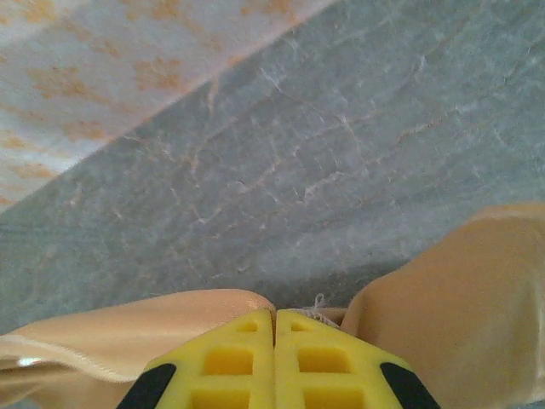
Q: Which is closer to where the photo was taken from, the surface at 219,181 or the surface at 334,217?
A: surface at 334,217
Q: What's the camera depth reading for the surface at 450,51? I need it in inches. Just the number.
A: 8.9
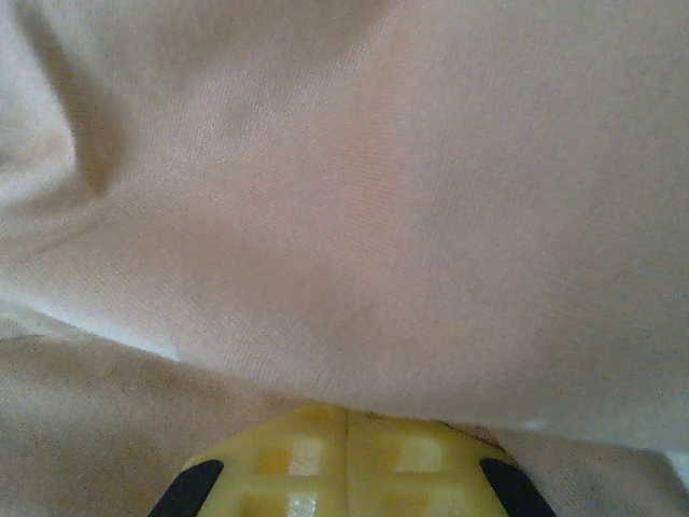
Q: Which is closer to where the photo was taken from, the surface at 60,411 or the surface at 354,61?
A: surface at 354,61
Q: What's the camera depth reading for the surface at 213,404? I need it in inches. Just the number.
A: 3.6
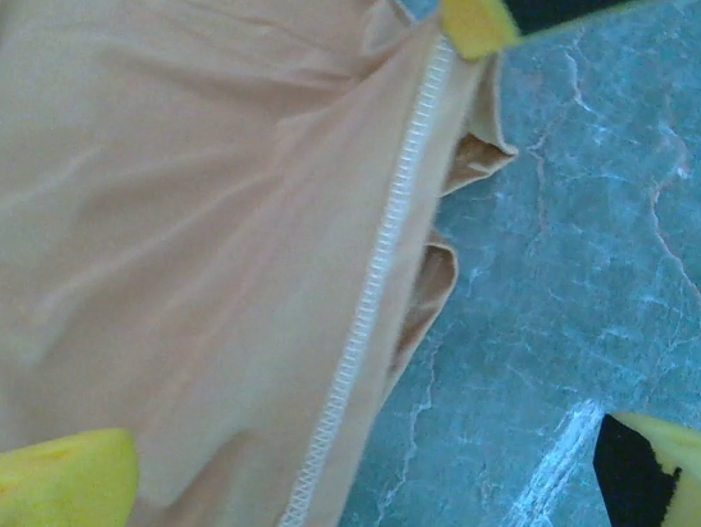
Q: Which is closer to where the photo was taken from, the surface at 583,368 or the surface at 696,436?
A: surface at 696,436
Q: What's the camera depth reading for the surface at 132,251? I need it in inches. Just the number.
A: 8.2
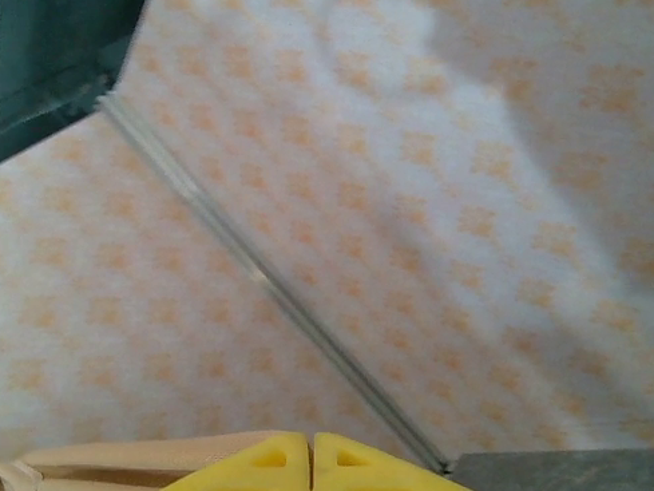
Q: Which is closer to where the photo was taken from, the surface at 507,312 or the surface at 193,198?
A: surface at 507,312
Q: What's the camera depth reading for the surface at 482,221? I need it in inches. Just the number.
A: 26.1
